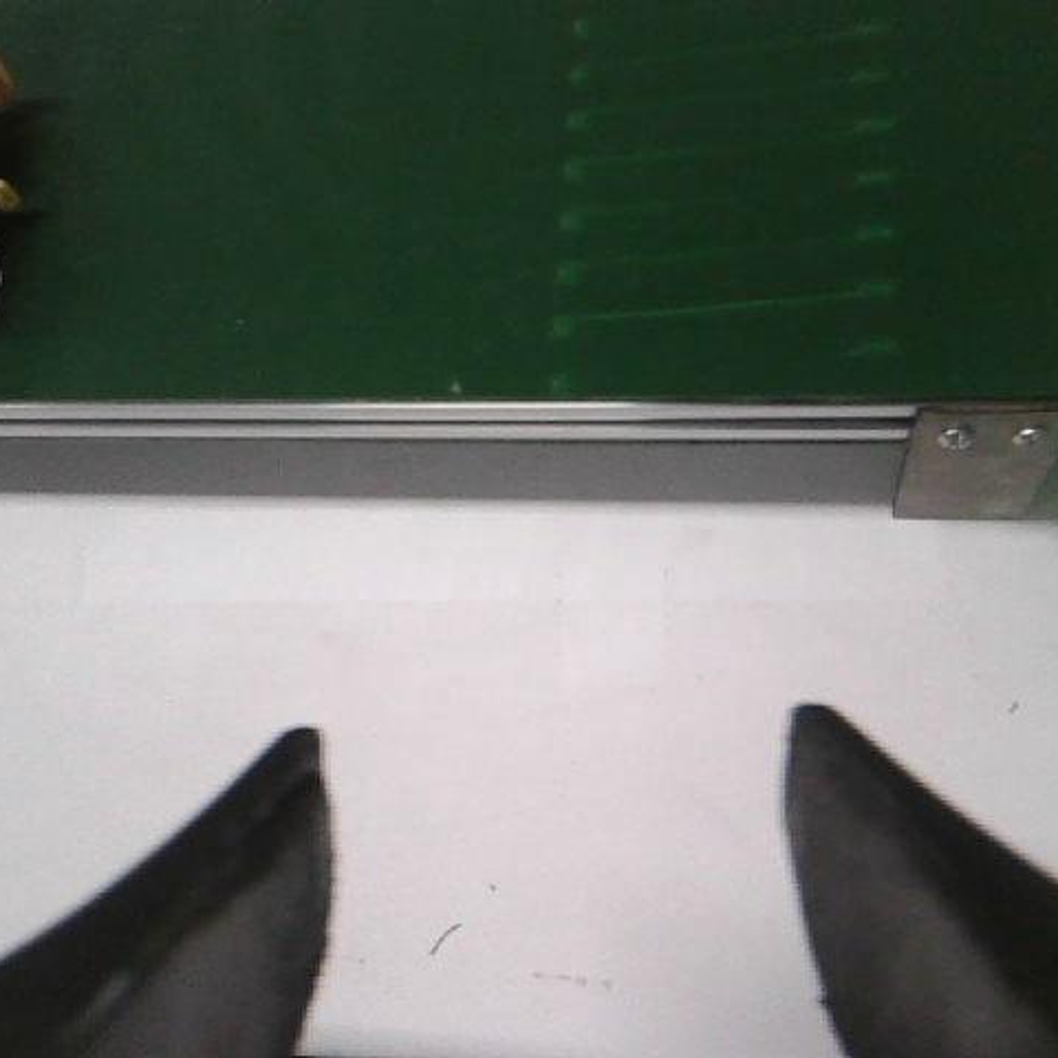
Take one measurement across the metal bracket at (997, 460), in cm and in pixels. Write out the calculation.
True span ≈ 3.3 cm
Endpoints: (907, 460), (1056, 460)
Span in the image = 1056 − 907 = 149 px
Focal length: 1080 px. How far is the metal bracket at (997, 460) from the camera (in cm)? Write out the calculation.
Depth = focal length × true span / span in the image = 1080 × 3.3 / 149 = 23.9 cm
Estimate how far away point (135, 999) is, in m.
0.068
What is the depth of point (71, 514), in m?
0.338
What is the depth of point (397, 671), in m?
0.302
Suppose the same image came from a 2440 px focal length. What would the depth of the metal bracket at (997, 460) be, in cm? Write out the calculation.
Depth = focal length × true span / span in the image = 2440 × 3.3 / 149 = 54.0 cm
